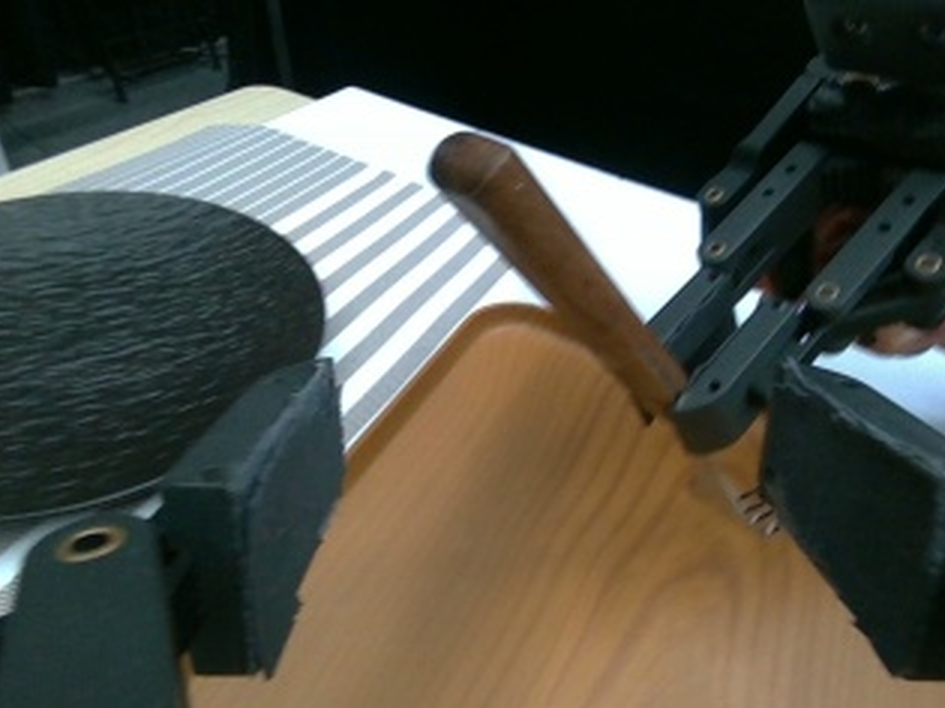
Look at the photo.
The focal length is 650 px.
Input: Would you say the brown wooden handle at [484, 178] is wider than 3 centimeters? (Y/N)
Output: N
